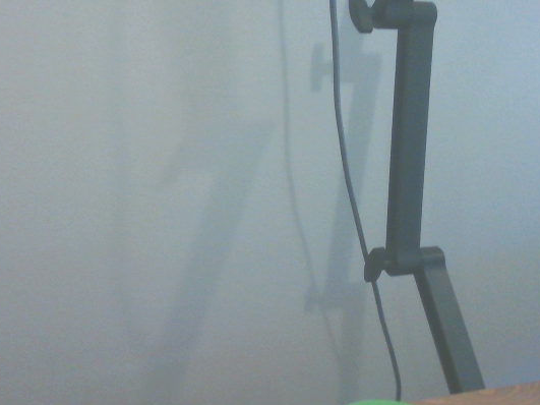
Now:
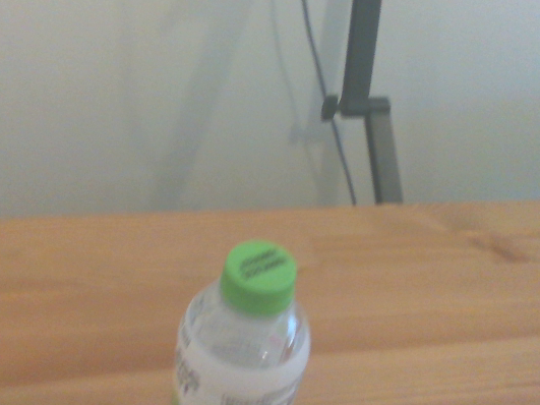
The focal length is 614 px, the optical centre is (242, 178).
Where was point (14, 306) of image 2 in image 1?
out of view
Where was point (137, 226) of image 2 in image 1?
out of view
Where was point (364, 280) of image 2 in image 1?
out of view
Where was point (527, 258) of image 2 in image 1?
out of view
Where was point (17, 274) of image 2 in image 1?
out of view
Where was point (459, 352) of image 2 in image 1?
out of view
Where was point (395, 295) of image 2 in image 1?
out of view
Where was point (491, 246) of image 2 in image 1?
out of view
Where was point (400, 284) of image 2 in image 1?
out of view
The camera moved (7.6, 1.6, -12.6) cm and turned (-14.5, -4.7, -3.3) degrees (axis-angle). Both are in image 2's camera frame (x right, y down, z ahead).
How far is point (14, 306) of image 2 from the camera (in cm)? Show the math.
Same point in image 1: out of view, so can't triangulate
Depth by eye ≈ 45.0 cm
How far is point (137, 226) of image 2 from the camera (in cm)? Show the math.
Same point in image 1: out of view, so can't triangulate
Depth by eye ≈ 53.6 cm
